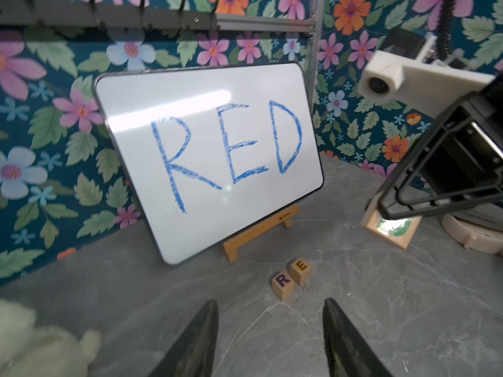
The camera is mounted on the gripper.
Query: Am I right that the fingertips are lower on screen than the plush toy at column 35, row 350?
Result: No.
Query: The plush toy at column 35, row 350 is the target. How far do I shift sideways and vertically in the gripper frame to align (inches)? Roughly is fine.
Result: Shift 10 inches left and 7 inches down.
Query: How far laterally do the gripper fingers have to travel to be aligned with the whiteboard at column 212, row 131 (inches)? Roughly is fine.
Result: Looks like 5 inches left.
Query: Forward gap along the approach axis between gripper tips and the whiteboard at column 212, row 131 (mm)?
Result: About 334 millimetres, forward only.
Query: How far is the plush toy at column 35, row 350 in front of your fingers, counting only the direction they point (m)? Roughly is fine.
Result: 0.07 metres in the pointing direction.
